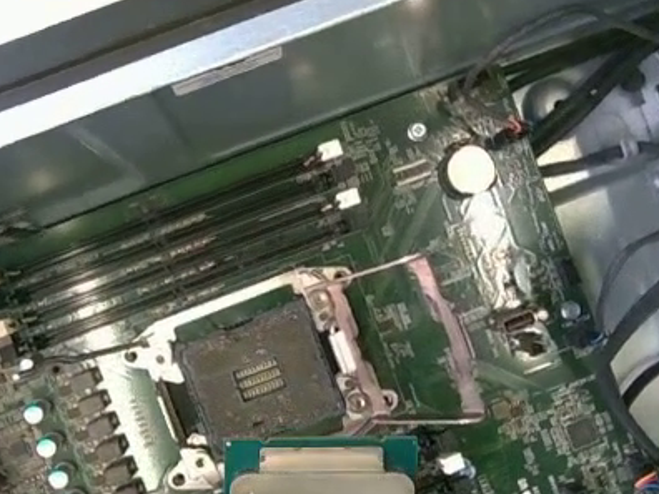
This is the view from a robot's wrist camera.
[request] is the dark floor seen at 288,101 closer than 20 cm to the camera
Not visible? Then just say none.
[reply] none
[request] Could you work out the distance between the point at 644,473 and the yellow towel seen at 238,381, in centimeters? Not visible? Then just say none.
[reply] none
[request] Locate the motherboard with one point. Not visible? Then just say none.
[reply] 535,433
